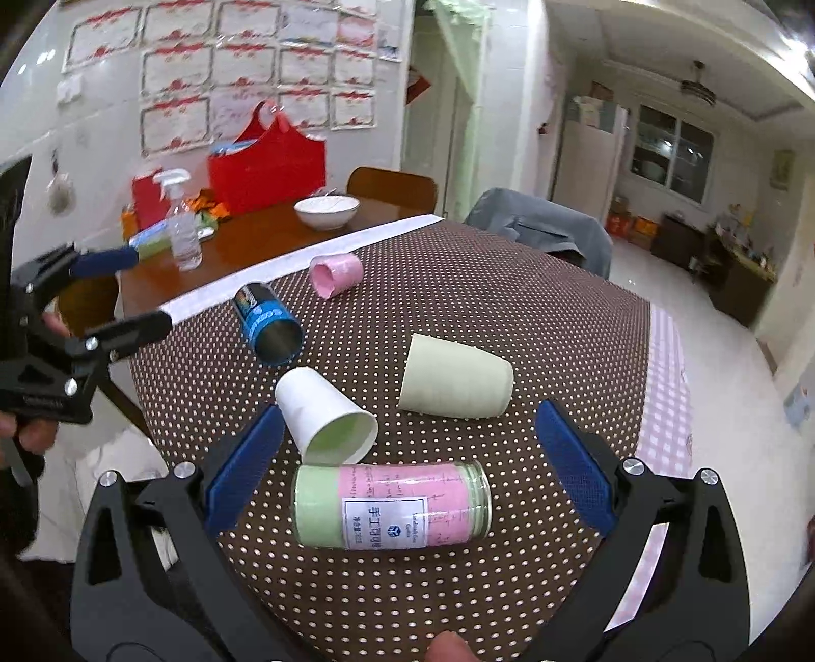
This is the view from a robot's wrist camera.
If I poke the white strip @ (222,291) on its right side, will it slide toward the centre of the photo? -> No
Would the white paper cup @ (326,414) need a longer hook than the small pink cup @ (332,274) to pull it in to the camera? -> No
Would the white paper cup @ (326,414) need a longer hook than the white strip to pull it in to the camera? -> No
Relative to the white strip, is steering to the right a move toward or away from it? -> Away from
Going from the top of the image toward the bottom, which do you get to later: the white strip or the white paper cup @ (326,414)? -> The white paper cup
